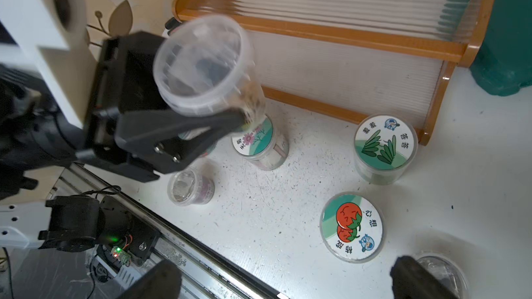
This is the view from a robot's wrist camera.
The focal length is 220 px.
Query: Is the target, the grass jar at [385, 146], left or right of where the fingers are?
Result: Pretty sure it's right.
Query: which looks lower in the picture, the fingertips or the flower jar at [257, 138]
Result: The fingertips are lower in the picture.
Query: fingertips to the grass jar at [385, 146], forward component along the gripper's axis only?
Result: Around 214 mm to go.
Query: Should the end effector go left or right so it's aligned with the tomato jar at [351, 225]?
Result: Easy: right.
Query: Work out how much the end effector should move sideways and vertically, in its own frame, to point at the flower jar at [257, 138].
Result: It's 42 mm to the left and 67 mm down in the gripper's frame.
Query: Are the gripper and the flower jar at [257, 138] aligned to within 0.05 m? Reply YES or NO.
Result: NO.
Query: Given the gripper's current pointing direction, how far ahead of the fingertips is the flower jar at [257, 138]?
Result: About 277 mm along the axis.
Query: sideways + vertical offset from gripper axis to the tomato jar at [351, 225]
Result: The in-plane displacement from the gripper axis to the tomato jar at [351, 225] amounts to 90 mm to the right and 125 mm down.
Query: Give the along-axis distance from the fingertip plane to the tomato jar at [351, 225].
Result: I'd say 152 mm.
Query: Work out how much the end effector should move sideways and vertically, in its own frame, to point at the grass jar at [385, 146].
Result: The alignment correction needed for the grass jar at [385, 146] in the gripper frame is 143 mm to the right and 48 mm down.
